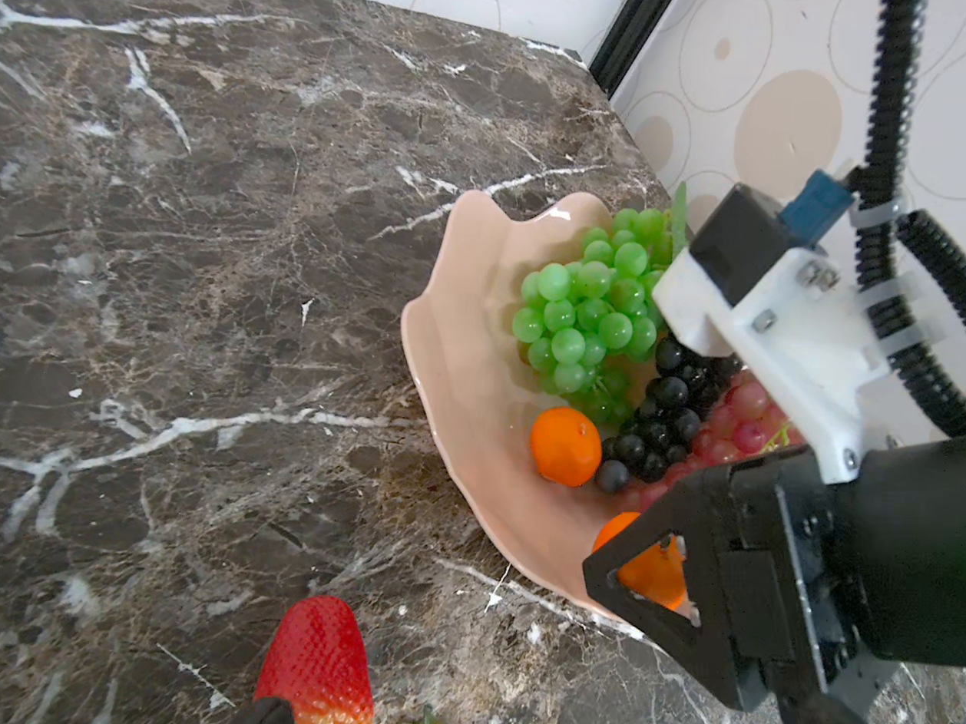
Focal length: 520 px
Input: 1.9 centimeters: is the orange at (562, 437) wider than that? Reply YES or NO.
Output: YES
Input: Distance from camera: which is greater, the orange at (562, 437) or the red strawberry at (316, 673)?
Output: the orange
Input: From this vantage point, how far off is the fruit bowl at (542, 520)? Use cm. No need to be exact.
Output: 27 centimeters
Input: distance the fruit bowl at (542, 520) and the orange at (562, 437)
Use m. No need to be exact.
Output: 0.04 meters
